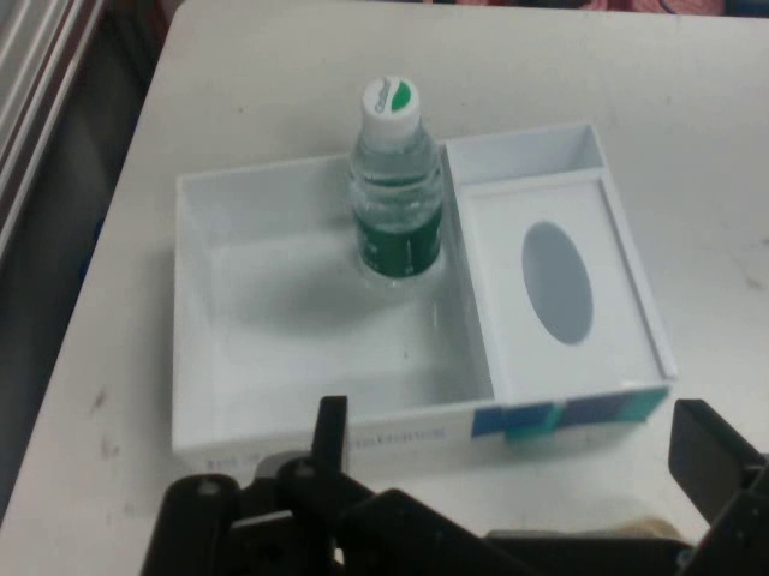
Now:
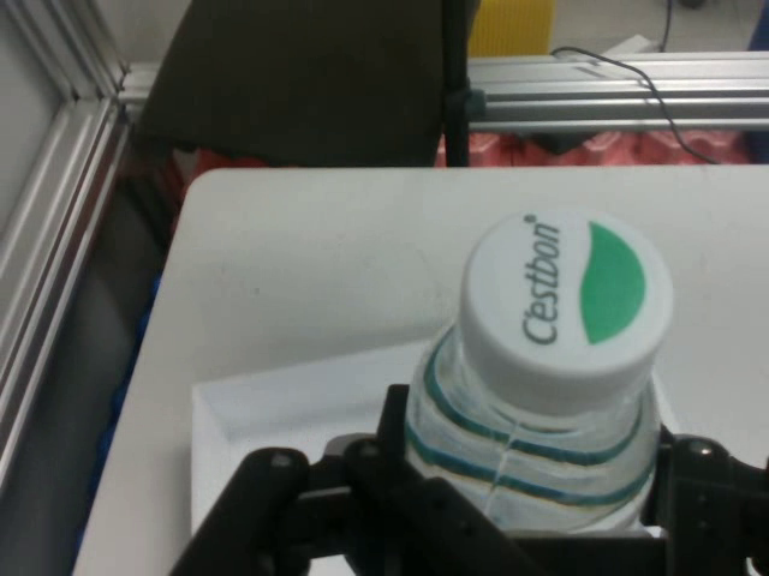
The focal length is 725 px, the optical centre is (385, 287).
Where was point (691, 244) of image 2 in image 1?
[655, 82]
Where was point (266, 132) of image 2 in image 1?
out of view
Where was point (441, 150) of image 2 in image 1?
out of view
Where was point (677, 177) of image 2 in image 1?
[649, 20]
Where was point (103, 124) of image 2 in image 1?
out of view
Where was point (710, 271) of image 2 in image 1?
[670, 108]
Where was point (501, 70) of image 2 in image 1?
out of view
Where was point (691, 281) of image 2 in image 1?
[651, 115]
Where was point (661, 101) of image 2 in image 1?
out of view
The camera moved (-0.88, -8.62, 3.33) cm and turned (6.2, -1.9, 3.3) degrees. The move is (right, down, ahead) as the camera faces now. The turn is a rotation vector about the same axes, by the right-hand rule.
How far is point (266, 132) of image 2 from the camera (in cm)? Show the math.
In image 1: out of view, so can't triangulate
Depth by eye: about 72.7 cm
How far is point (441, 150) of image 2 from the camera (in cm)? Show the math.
In image 1: out of view, so can't triangulate
Depth by eye: about 70.5 cm
